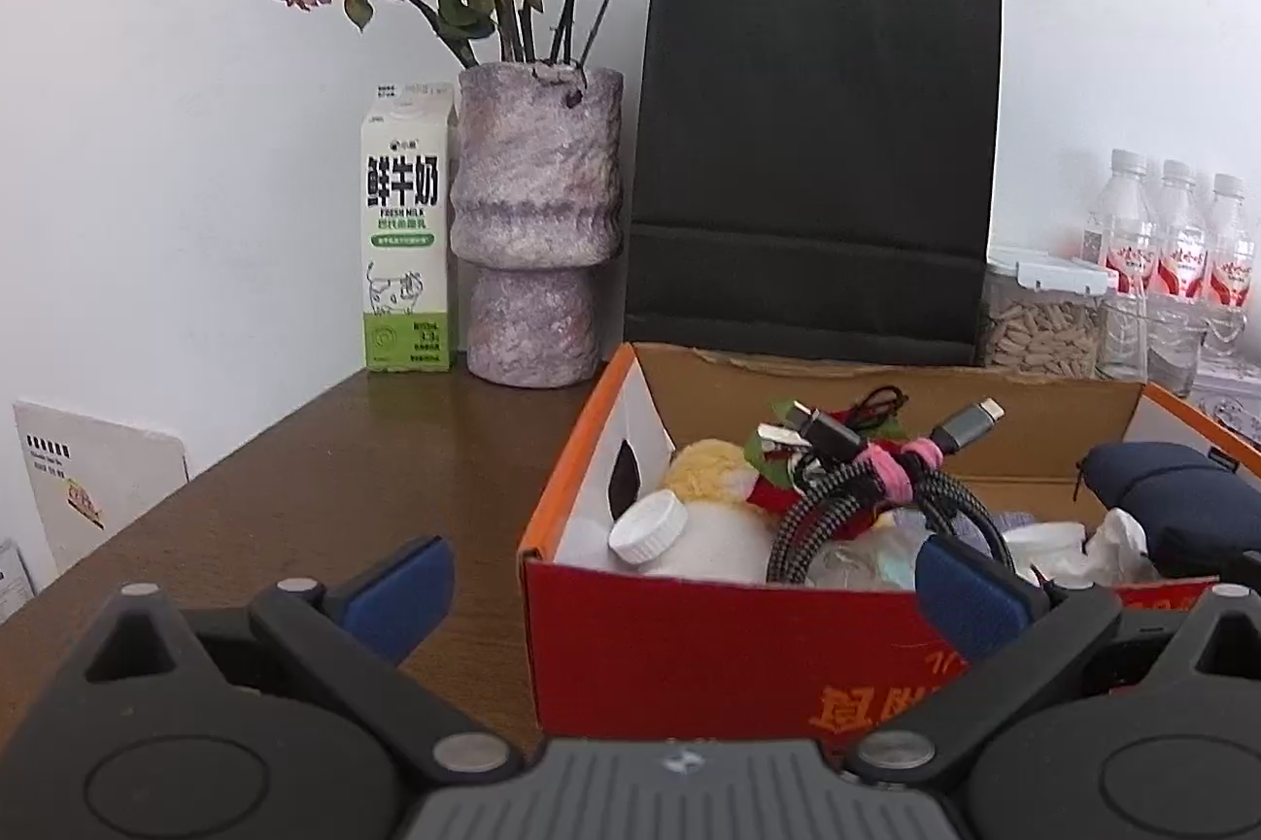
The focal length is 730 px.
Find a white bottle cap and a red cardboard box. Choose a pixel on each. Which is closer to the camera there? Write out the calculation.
White bottle cap: pixel (656, 520), depth ≈ 25.1 cm
Red cardboard box: pixel (630, 655), depth ≈ 19.7 cm
Depths: 19.7 < 25.1
Closer: red cardboard box
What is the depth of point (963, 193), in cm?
46.8
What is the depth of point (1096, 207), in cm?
54.8
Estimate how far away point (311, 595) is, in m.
0.09
